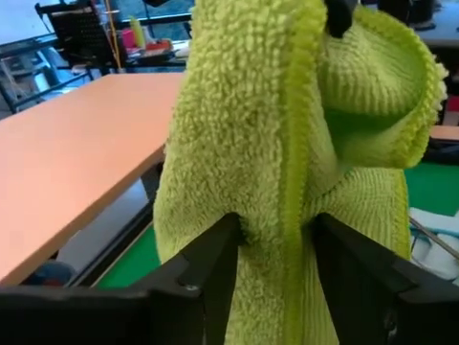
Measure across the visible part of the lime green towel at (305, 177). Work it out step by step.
Physical size ≈ 9.3 cm
Opposite edges: (167, 149), (406, 198)
Size in pixels = √((406 - 167)² + (198 - 149)²) = 244 px
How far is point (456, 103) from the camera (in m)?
0.856
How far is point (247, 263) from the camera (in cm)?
10.9
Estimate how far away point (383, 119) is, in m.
0.091
